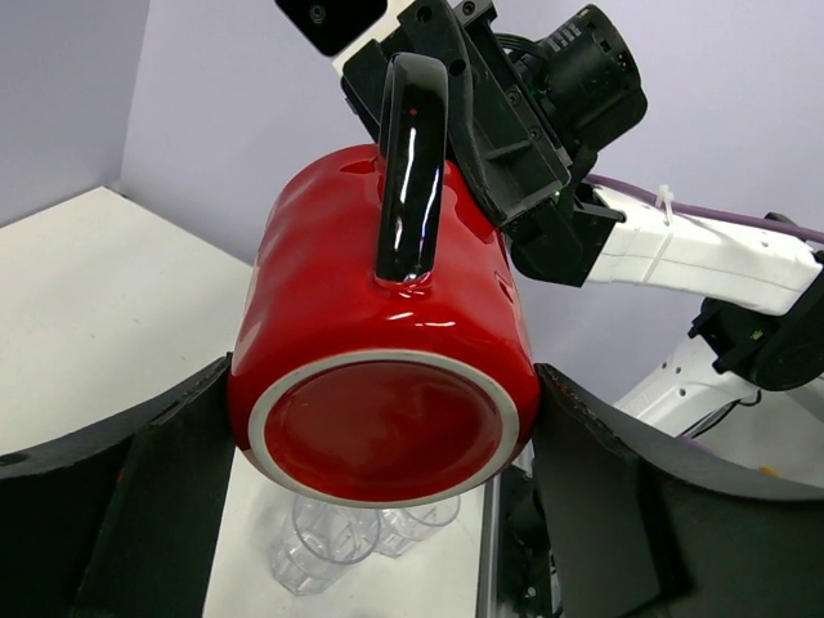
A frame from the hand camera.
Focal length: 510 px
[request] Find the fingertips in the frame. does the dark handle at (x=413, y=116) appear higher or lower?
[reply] higher
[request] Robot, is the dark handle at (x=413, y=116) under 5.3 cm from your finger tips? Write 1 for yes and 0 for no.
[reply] 0
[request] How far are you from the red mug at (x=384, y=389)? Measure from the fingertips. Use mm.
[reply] 28
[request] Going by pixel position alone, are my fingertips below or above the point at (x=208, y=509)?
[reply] above
